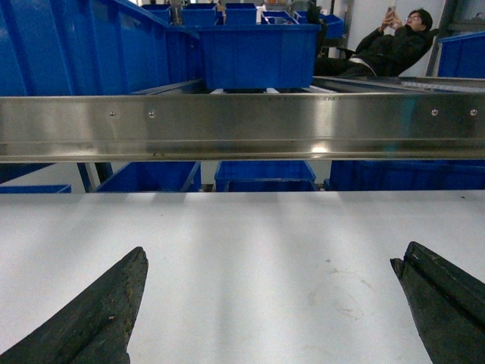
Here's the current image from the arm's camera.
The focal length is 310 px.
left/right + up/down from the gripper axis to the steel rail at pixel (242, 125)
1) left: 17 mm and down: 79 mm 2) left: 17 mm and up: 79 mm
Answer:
1
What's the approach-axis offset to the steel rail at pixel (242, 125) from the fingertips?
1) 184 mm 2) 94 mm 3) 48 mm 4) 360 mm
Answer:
4
